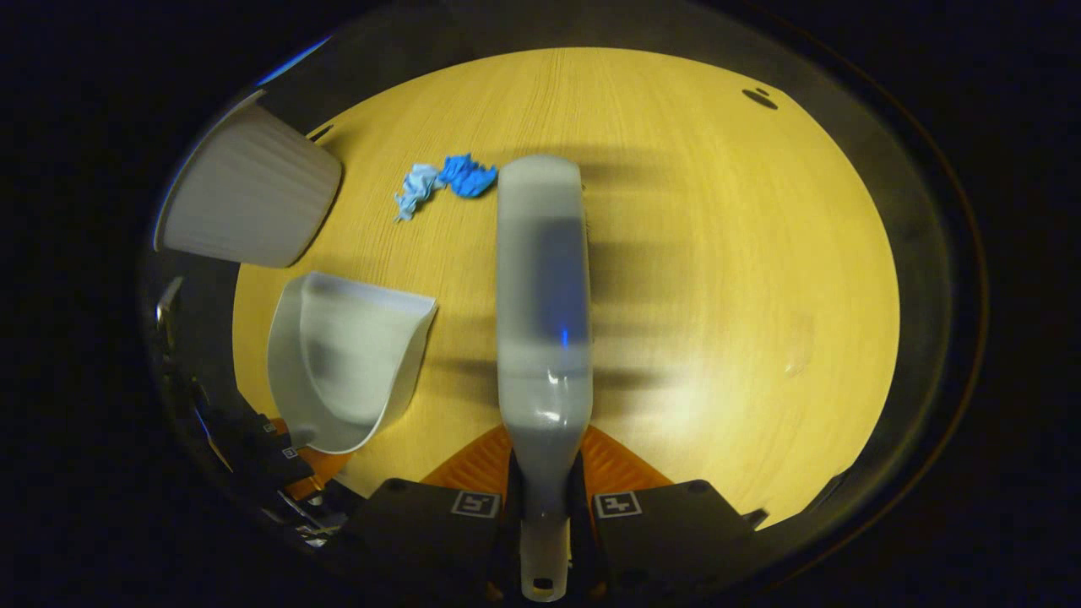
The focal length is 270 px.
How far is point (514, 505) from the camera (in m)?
0.070
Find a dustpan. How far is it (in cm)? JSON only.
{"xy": [361, 344], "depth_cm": 19.9}
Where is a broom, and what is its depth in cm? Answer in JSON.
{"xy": [542, 304], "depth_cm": 9.8}
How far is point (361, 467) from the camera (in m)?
0.203
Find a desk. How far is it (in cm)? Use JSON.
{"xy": [718, 254], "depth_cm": 16.7}
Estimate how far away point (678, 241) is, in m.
0.174
